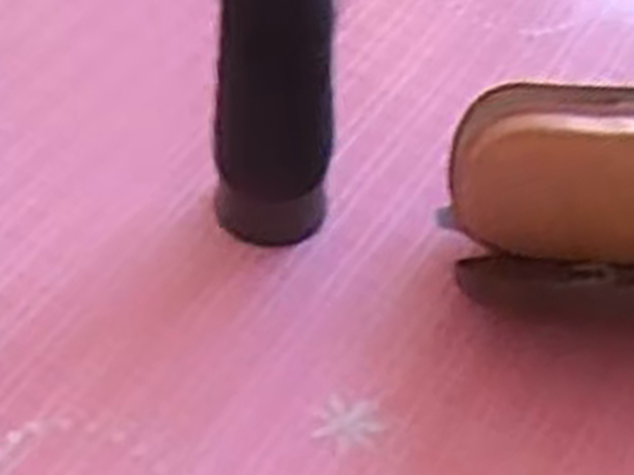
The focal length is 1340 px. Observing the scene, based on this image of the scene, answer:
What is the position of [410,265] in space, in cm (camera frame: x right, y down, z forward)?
(3.1, 0.9, 44.4)

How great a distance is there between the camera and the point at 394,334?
428mm

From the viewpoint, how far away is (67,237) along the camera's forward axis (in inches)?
17.78

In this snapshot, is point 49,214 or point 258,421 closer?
point 258,421

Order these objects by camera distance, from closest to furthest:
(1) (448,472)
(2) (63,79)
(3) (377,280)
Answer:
(1) (448,472)
(3) (377,280)
(2) (63,79)

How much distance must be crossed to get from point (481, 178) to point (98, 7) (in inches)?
7.38

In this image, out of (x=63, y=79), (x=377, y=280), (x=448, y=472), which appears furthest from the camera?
(x=63, y=79)

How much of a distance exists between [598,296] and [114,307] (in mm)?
158

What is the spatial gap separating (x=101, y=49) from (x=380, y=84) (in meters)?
0.11

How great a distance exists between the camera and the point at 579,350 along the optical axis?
1.414 feet

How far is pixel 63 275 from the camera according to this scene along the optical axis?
44.0cm

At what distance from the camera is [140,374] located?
0.42 metres

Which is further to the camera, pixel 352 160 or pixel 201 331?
pixel 352 160

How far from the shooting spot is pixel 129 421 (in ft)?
1.33

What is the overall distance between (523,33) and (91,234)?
19.2cm

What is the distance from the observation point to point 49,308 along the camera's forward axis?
0.43 m

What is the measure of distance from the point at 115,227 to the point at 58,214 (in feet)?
0.07

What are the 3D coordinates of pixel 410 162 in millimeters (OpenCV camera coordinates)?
(33, -26, 474)

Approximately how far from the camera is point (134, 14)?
0.53 m

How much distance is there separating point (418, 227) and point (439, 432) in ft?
0.25

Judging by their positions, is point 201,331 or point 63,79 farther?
point 63,79

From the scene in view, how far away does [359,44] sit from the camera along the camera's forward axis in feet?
1.69

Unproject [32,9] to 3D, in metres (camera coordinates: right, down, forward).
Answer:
(-0.113, -0.090, 0.527)
